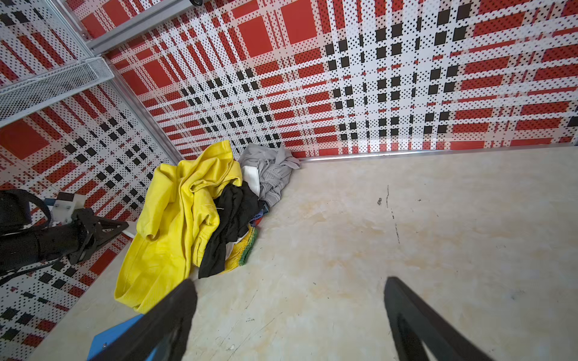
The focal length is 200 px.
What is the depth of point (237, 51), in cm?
52.7
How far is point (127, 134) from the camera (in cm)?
71.3
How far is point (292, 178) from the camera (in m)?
0.61
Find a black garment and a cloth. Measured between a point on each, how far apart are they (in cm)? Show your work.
Black garment: at (237, 202), depth: about 46.1 cm
Cloth: at (177, 223), depth: about 44.8 cm
Gap across the image: about 13.7 cm
Depth gap = 46.1 - 44.8 = 1.3 cm
Total distance = sqrt(gap across the image^2 + depth gap^2) = sqrt(13.7^2 + 1.3^2) = 13.8 cm
